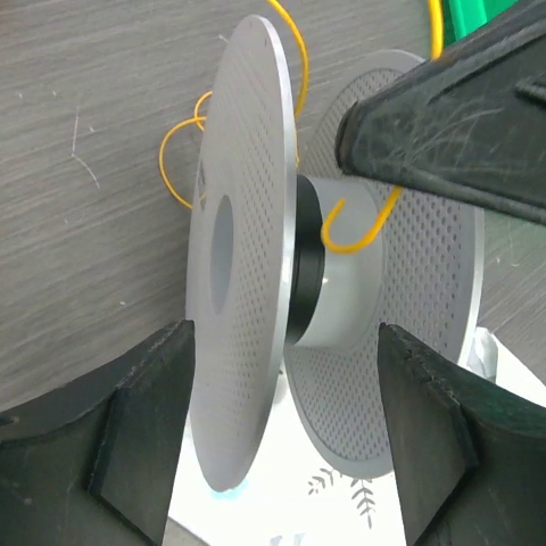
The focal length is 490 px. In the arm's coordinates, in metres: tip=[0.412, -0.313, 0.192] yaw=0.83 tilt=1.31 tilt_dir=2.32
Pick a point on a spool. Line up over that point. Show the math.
Spool: pixel (249, 171)
Where the gripper would land: (285, 334)
Gap right in the picture ≈ -0.015 m
Gap up in the picture ≈ 0.054 m
Picture right, in the arm's axes = (cos(yaw), sin(yaw)) = (cos(0.83), sin(0.83)) = (0.675, 0.738)
Picture up, in the arm's axes = (-sin(yaw), cos(yaw)) = (-0.738, 0.675)
Move = gap right * picture right + gap up * picture up = -0.015 * (0.675, 0.738) + 0.054 * (-0.738, 0.675) = (-0.050, 0.025) m
New position = tip + move = (0.412, -0.313) + (-0.050, 0.025) = (0.362, -0.288) m
Length of the move = sqrt((-0.050)^2 + 0.025^2) = 0.056 m
Lined up before the move (within 0.02 m)? 0.056 >= 0.02, so no
